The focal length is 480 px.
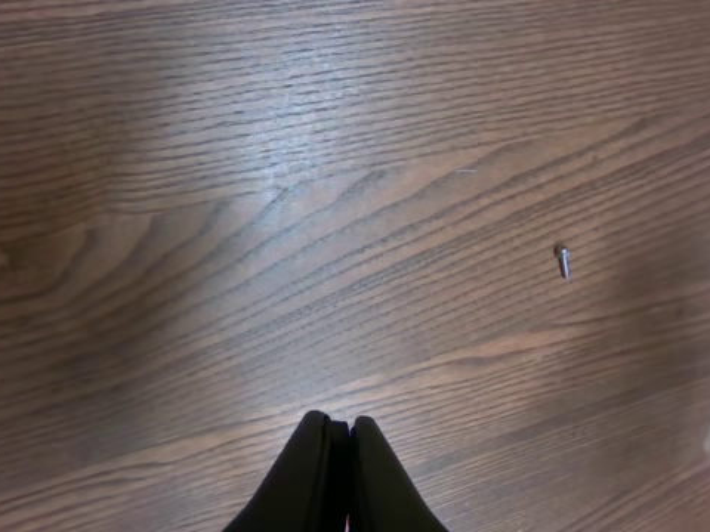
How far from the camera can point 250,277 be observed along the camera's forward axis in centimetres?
24.9

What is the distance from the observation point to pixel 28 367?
225 mm

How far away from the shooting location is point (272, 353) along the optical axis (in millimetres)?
263

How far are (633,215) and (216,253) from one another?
0.870 feet

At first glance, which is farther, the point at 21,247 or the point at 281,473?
the point at 21,247

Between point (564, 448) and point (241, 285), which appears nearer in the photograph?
point (241, 285)

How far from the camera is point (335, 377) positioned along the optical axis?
27.9cm

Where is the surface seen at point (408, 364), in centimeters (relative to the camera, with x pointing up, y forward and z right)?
(-5.9, 29.2, 3.2)

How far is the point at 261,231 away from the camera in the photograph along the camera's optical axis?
0.804 ft

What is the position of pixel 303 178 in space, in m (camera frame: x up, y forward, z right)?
(0.045, 0.246, -0.026)

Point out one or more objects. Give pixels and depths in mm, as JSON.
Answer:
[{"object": "small screw", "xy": [564, 262], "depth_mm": 307}]

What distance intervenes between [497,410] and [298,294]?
16.2 centimetres

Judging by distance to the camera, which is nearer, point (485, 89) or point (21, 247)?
point (21, 247)

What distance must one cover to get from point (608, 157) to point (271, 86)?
0.692ft

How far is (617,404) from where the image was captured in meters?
0.357

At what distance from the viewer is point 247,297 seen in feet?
0.824

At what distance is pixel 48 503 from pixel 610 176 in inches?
14.70

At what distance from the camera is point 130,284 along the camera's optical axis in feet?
0.759
